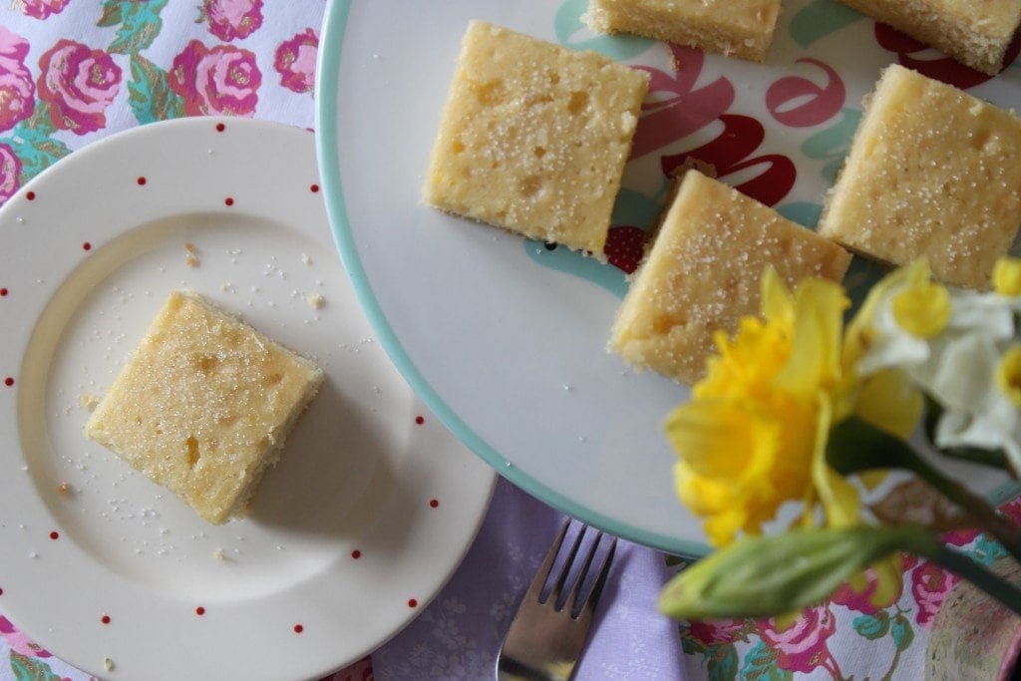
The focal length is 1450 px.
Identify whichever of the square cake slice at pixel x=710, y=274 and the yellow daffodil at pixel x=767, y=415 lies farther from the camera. the square cake slice
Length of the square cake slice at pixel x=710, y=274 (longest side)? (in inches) ~2.7 inches
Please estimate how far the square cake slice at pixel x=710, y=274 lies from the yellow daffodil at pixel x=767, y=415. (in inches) ~6.1 inches
